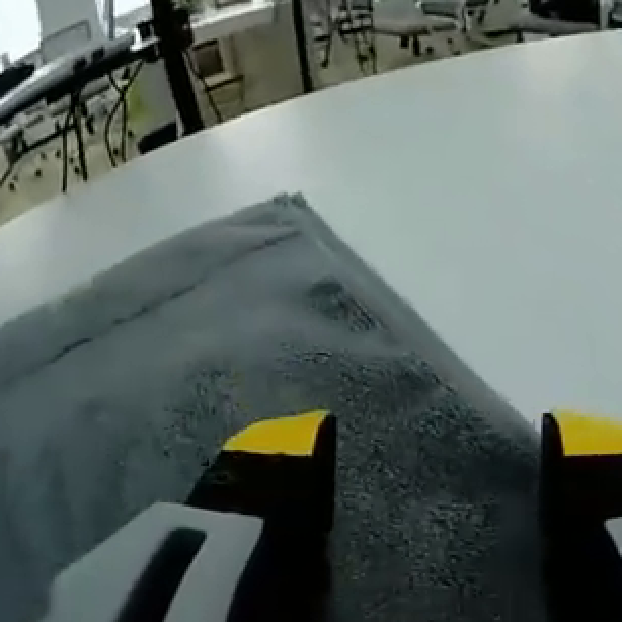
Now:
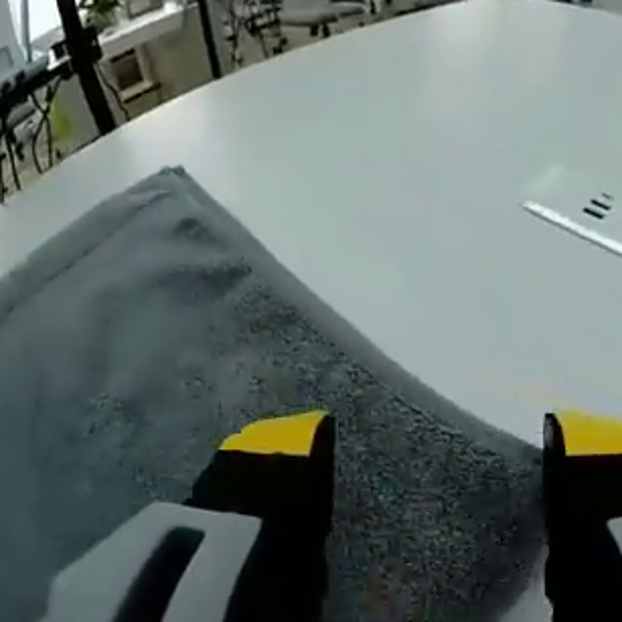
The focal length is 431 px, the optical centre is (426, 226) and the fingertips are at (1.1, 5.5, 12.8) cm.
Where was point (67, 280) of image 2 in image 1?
[146, 326]
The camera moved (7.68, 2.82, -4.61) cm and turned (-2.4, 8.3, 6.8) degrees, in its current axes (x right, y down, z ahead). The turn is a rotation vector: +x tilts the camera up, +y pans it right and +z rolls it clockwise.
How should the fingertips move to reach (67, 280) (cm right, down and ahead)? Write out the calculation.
Same point in image 1: (146, 326)
Lens distortion: too large to triangulate
Estimated depth ≈ 21.5 cm
Right of the camera ≈ -24.3 cm
Down from the camera ≈ 3.7 cm
Offset = (right, down, depth) − fingertips = (-24.3, 3.7, 21.5) − (1.1, 5.5, 12.8) = (-25.4, -1.8, 8.7) cm
Is that point where the fingertips would close? no
